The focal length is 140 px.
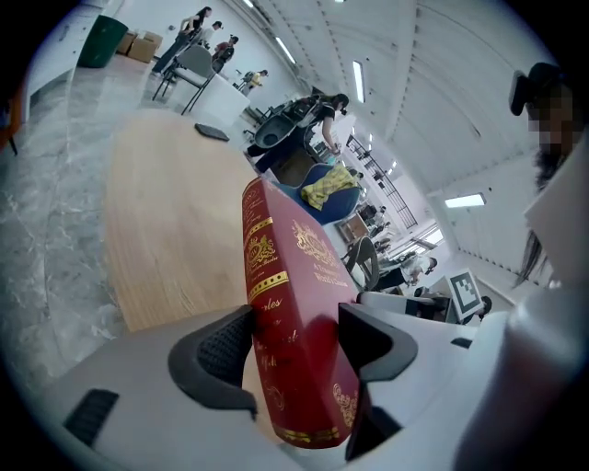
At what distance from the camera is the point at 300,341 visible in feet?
0.207

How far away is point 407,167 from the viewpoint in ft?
9.794

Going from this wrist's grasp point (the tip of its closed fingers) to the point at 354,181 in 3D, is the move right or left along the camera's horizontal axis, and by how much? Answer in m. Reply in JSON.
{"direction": "right", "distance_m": 0.445}

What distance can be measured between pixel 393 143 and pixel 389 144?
119 mm

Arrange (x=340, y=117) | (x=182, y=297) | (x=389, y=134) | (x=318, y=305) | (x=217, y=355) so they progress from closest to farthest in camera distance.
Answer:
(x=217, y=355) → (x=318, y=305) → (x=182, y=297) → (x=389, y=134) → (x=340, y=117)

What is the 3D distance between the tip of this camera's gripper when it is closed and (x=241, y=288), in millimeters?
173

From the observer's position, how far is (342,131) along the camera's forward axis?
3.980 meters

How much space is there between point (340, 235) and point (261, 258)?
13.187 feet

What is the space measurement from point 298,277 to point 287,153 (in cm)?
197.0

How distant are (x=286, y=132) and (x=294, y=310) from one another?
1.722 m

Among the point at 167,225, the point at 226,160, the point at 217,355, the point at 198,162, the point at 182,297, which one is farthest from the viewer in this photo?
the point at 226,160

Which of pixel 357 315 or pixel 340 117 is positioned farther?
pixel 340 117

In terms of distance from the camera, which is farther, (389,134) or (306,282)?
(389,134)

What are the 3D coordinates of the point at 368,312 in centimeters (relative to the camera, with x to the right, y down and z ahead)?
(4.3, 4.2, 7.0)

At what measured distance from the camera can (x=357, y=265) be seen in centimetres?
120.1

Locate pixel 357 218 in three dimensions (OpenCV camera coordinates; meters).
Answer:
(1.734, -0.598, 3.598)

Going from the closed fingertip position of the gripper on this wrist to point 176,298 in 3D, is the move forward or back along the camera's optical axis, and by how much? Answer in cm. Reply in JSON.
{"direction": "forward", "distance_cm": 3.8}

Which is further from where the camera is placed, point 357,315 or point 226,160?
point 226,160

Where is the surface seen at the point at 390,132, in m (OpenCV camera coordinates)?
(2.536, -2.840, 2.673)

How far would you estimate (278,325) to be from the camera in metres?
0.071

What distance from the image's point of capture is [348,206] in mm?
954

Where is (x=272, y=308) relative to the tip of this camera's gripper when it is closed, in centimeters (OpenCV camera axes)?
(-2.1, -1.3, -3.4)

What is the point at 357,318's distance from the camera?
0.066 metres

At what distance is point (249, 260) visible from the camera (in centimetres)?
9.8

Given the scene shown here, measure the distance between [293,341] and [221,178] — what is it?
17.26 inches

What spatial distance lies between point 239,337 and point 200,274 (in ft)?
0.573

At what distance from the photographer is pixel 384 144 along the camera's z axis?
311.7 centimetres
